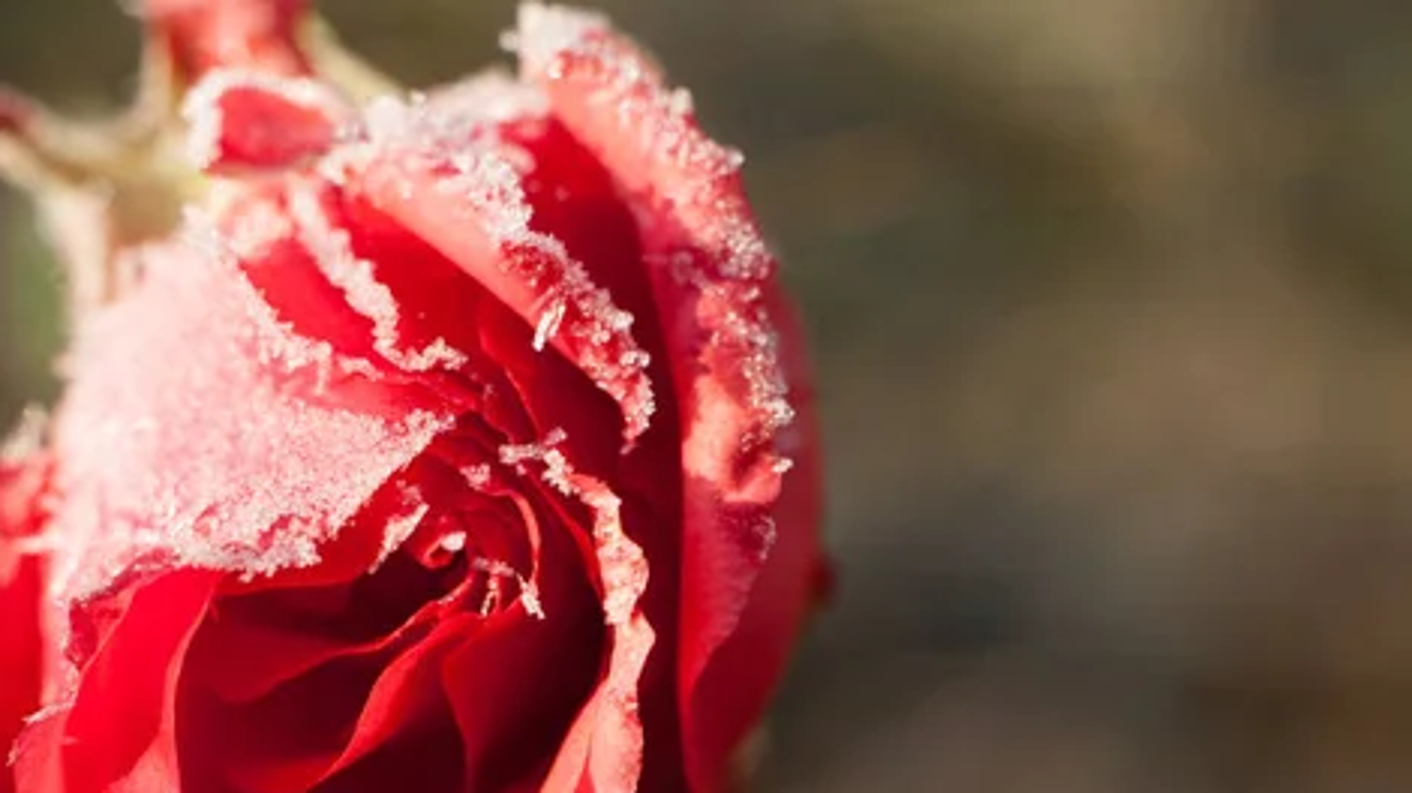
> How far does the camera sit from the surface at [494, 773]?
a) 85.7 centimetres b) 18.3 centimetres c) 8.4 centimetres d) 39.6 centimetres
b
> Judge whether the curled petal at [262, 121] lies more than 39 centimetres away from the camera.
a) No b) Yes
a
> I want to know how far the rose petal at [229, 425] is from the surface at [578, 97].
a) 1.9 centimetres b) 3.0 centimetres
b
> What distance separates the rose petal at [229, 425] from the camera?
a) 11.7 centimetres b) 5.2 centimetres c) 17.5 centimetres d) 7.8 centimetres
c
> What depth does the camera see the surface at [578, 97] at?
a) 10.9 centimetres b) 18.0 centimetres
b
